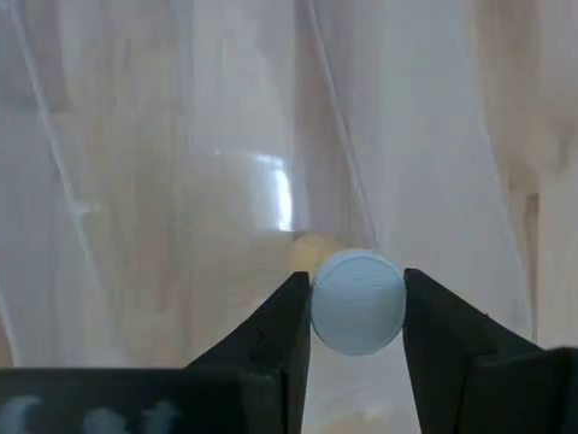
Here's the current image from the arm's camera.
The spot at pixel (408,303) and the spot at pixel (529,119): which one is nearer to the camera?
a. the spot at pixel (529,119) b. the spot at pixel (408,303)
b.
Determine the additional camera distance of the spot at pixel (292,25) over the spot at pixel (147,382).
a. 13.8 centimeters b. 20.0 centimeters
a.
Let me check the distance from the spot at pixel (158,240) to the spot at pixel (202,346).
a. 7.7 centimeters b. 4.9 centimeters
b.
the depth at the spot at pixel (158,240)?
a. 16.4 centimeters b. 9.1 centimeters
a.
